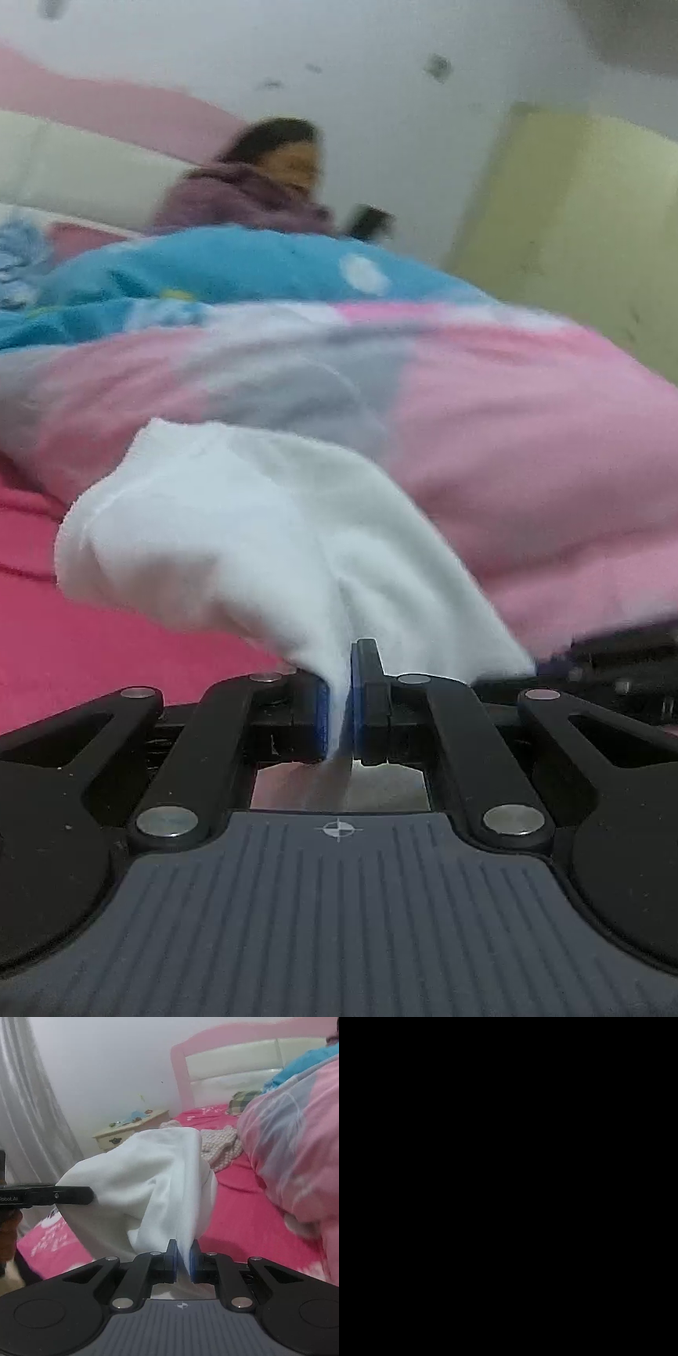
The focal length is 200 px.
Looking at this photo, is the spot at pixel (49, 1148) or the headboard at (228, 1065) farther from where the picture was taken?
The spot at pixel (49, 1148)
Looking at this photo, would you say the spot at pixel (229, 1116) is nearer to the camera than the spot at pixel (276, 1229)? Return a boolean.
False
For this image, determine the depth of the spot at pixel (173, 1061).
About 125.3 cm
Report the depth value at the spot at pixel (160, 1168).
About 16.2 cm
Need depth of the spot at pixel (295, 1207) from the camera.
About 26.3 cm
